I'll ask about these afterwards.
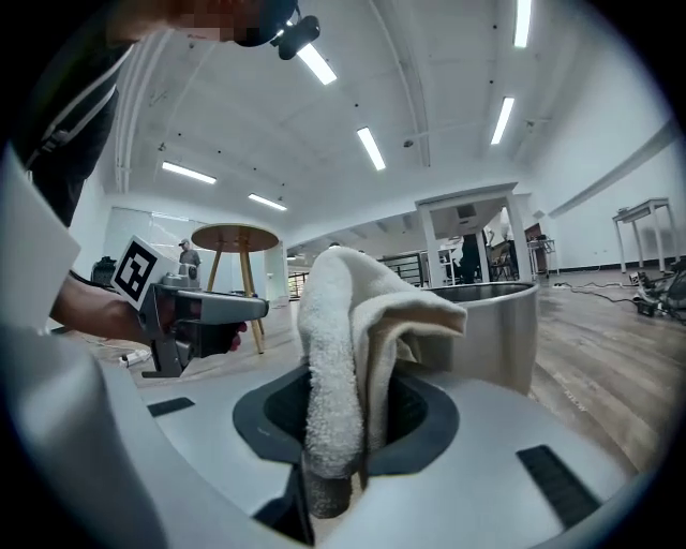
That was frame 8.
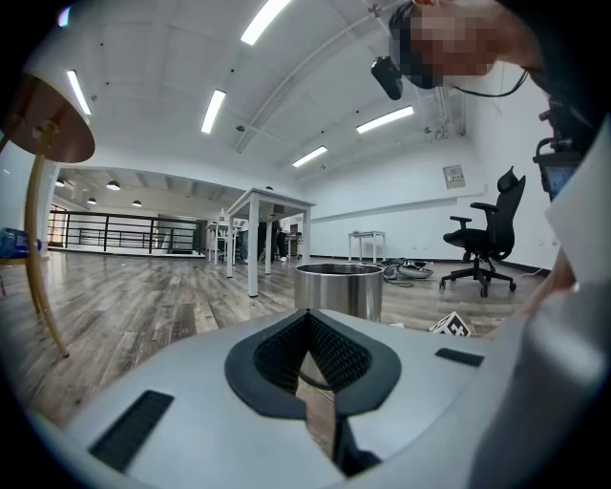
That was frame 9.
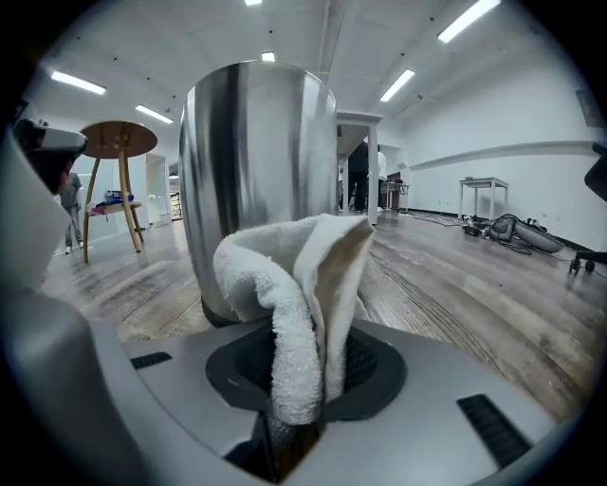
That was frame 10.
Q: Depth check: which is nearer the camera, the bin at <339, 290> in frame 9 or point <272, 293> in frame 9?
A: the bin at <339, 290> in frame 9
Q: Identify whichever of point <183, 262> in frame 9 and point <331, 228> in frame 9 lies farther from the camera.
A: point <331, 228> in frame 9
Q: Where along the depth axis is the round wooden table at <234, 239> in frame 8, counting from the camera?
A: 0.92 meters
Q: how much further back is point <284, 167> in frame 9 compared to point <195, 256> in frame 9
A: 1.51 meters
